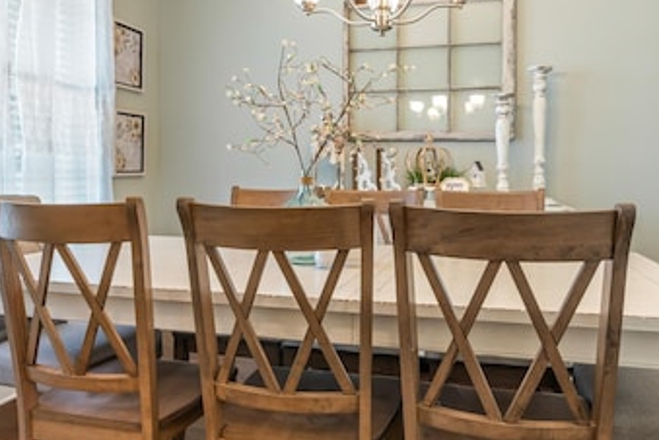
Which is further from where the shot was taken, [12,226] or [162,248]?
[162,248]

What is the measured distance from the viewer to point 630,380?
159 centimetres

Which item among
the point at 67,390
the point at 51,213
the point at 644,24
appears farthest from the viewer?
the point at 644,24

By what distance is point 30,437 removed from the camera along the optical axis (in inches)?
61.7

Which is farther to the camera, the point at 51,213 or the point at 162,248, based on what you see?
the point at 162,248

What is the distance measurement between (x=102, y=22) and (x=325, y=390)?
2.78m

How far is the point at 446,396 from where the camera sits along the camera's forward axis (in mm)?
1555

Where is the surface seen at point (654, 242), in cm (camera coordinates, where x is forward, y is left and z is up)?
(343, -191, -12)

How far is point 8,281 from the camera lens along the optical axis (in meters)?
1.49

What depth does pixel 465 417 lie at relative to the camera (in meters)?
1.22

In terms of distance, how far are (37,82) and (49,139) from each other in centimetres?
29

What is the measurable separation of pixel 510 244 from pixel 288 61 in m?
3.05

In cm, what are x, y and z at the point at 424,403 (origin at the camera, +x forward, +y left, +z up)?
(126, -20, -39)

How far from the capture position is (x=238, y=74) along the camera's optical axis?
4009mm

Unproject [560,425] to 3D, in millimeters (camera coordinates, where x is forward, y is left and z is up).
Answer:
(1183, -460, -404)

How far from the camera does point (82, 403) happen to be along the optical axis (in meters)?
1.57

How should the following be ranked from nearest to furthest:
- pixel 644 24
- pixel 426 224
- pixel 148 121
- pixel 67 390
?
pixel 426 224 < pixel 67 390 < pixel 644 24 < pixel 148 121

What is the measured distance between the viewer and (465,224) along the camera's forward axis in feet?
3.55

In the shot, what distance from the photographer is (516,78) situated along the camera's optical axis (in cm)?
350

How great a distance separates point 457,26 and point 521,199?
1849mm

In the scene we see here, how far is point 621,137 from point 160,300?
9.75ft

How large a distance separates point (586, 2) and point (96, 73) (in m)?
2.93
